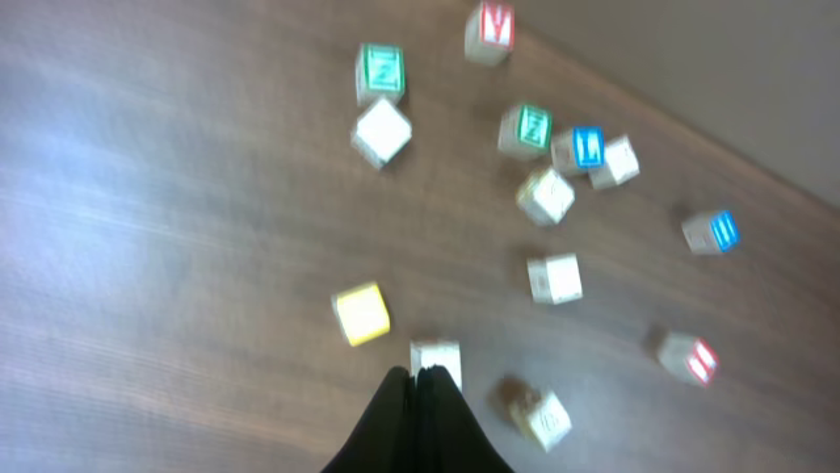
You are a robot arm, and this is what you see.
Q1. Which side of the baseball-picture cube at x=488, y=38 needs a block so the yellow-faced cube at x=357, y=304 can't slide sideways into it, right or left, from the camera's view?
A1. left

Q2. If y grows downward from the top of the photo, does the baseball-picture cube at x=488, y=38 have a bigger y than the pale wooden cube at x=381, y=135?
A2. no

Q3. A person faces the camera. To push the baseball-picture cube at x=488, y=38 toward the yellow-faced cube at x=357, y=304, which way should they slide it, their right or left?
A3. right

